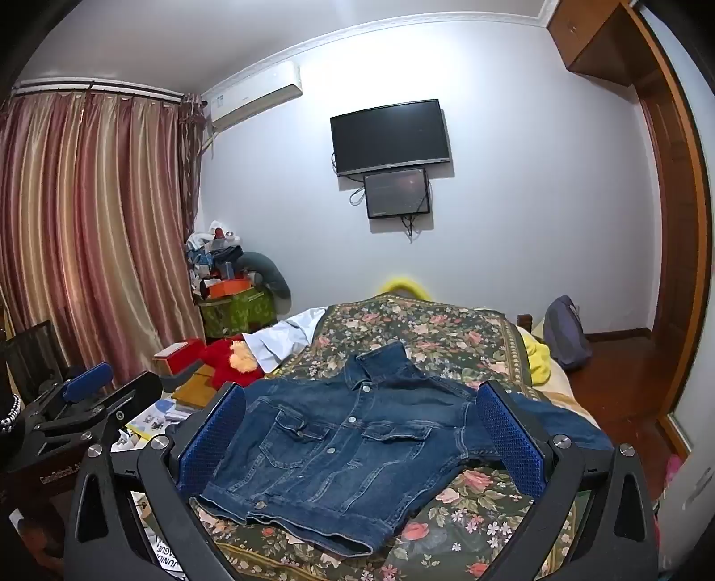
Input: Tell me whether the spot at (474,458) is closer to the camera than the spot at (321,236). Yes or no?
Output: Yes
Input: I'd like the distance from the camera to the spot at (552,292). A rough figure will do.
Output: 1.5 m
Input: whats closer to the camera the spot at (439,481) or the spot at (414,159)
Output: The spot at (439,481)
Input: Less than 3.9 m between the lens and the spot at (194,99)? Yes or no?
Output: Yes
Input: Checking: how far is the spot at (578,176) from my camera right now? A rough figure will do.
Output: 1.2 m
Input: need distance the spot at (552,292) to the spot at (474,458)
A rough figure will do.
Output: 1.7 m
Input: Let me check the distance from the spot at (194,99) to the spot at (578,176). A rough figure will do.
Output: 3.1 m
